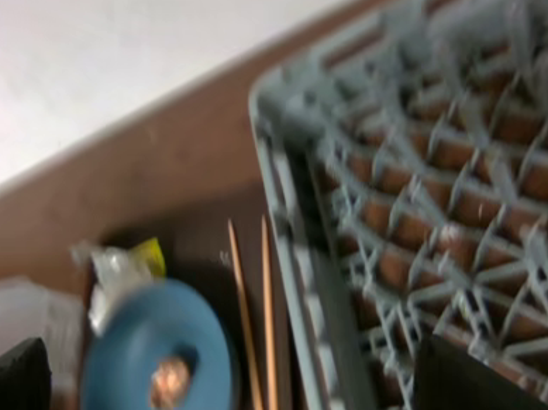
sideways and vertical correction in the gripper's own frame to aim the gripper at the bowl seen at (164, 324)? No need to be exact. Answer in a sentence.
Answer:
You'd move 3 inches left and 10 inches down.
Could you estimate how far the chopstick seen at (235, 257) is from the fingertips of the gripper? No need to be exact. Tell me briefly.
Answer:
About 16 inches from the chopstick seen at (235, 257).
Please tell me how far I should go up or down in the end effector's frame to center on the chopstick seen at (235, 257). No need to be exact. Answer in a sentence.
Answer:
Move 7 inches down.
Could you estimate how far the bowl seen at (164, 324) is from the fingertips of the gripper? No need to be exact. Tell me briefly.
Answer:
About 17 inches from the bowl.
